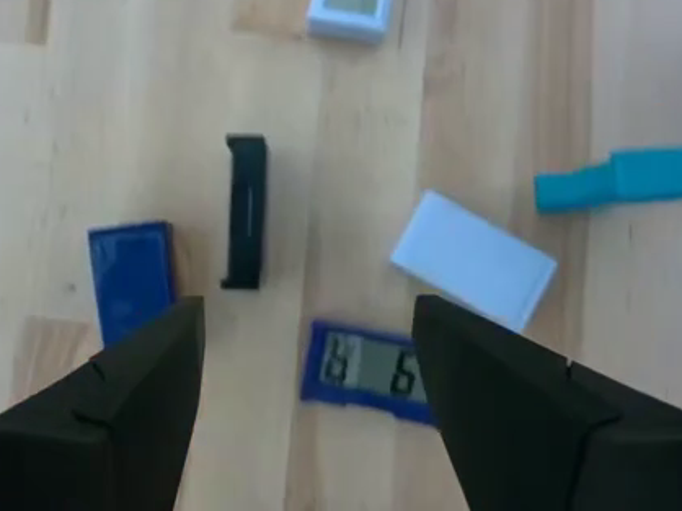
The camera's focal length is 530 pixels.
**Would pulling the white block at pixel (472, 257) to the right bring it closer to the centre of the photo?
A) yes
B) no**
B) no

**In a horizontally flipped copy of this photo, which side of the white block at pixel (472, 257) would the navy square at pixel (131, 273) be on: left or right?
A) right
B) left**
A) right

